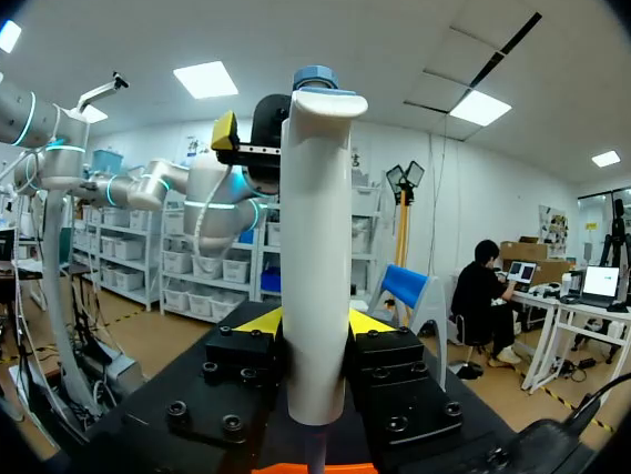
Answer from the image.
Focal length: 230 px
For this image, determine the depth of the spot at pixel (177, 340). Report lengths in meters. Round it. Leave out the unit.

1.78

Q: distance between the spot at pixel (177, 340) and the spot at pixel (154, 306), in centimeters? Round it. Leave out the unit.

95

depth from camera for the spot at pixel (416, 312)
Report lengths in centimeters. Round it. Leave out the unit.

37

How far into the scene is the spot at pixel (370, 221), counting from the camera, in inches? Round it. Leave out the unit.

102

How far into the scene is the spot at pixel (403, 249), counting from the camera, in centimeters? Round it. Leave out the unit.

215

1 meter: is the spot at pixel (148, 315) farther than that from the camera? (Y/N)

Y

